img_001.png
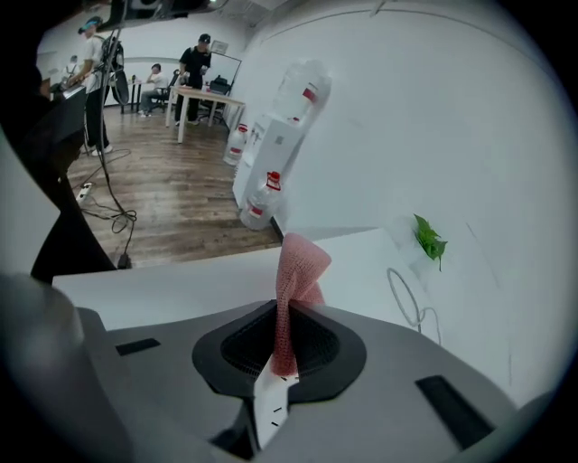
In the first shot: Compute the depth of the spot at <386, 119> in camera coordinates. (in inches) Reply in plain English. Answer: The scene depth at the spot at <386, 119> is 18.9 in.
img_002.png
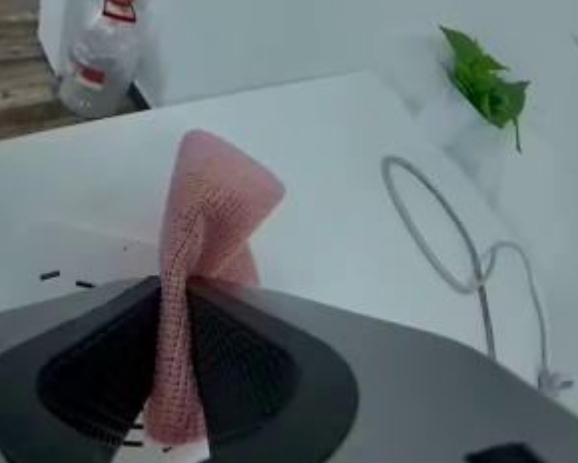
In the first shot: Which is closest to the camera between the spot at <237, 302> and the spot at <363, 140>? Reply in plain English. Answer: Between the spot at <237, 302> and the spot at <363, 140>, the one that comes first in depth is the spot at <237, 302>.
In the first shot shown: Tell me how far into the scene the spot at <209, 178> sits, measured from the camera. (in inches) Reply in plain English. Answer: The estimated depth of the spot at <209, 178> from the camera is 52.3 in.
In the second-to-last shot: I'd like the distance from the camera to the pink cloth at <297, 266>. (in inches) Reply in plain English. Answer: The camera is separated from the pink cloth at <297, 266> by 4.6 in.
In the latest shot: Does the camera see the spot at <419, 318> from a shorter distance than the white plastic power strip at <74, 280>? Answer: No
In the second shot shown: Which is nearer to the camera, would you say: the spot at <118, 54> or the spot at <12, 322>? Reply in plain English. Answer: Checking the spot at <118, 54> against the spot at <12, 322>, the one with less depth is the spot at <12, 322>.
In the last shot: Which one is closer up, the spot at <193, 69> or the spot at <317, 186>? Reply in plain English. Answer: When the spot at <193, 69> and the spot at <317, 186> are compared by distance to the camera, the closer is the spot at <317, 186>.
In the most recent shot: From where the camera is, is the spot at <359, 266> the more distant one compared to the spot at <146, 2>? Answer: No
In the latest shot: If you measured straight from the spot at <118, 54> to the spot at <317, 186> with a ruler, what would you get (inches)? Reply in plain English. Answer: The segment joining the spot at <118, 54> and the spot at <317, 186> has a length of 33.8 in.
